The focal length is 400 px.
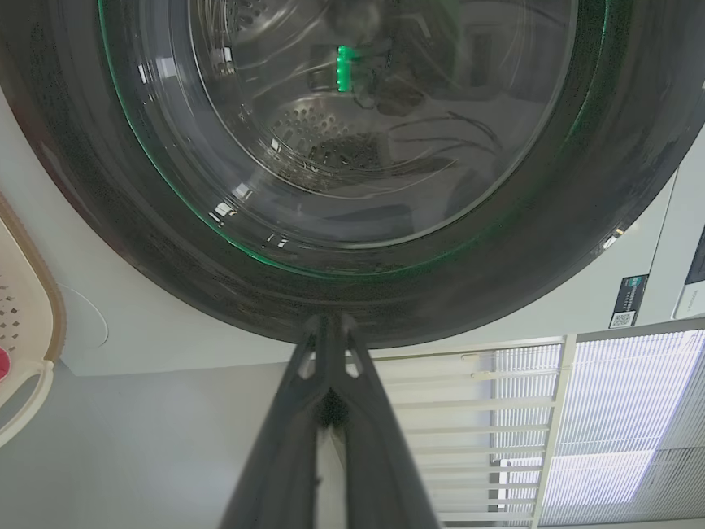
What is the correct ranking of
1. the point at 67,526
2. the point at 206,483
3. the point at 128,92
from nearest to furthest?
the point at 128,92 → the point at 67,526 → the point at 206,483

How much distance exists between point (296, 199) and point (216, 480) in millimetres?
756

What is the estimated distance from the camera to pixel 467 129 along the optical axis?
0.315 meters

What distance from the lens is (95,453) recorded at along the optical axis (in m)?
0.536

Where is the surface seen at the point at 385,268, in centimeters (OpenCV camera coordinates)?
(2.9, 0.4, 34.0)

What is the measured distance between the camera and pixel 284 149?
35.0cm

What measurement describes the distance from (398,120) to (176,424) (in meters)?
0.703

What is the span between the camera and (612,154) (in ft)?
0.906

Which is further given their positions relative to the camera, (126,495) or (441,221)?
(126,495)

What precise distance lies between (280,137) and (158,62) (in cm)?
11.0

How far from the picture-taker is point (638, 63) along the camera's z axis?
0.248 metres

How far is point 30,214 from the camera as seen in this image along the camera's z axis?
34.3cm

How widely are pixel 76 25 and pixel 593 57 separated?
336 mm

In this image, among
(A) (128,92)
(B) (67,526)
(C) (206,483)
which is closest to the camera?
(A) (128,92)

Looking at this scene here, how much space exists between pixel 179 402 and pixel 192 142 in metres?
0.615

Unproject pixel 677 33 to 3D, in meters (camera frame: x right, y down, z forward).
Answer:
(0.192, -0.136, 0.232)

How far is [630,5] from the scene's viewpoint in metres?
0.233

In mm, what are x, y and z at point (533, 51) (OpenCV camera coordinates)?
(124, -146, 272)

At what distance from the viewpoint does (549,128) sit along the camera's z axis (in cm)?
28.2

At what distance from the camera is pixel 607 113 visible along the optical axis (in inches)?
10.47

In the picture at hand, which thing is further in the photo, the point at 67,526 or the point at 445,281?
the point at 67,526

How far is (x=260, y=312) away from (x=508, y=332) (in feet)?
0.816
